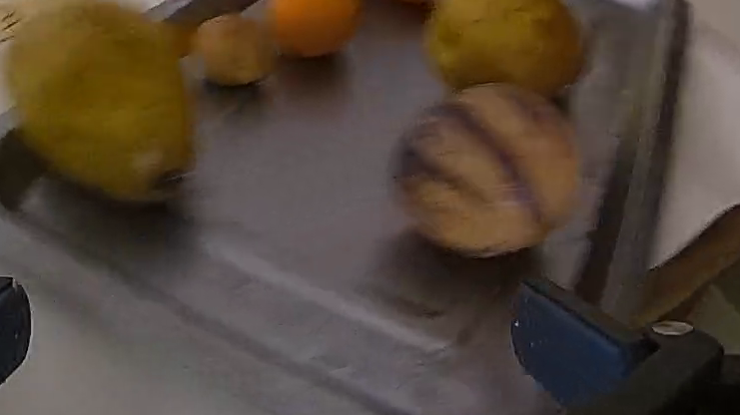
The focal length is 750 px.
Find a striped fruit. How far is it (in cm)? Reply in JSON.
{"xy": [486, 172], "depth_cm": 19.7}
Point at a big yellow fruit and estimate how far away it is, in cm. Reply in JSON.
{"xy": [98, 90], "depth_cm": 20.2}
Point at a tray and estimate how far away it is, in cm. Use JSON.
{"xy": [287, 279], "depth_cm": 20.7}
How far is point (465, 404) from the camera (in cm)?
17.3
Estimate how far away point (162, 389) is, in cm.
18.0
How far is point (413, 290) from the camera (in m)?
0.204
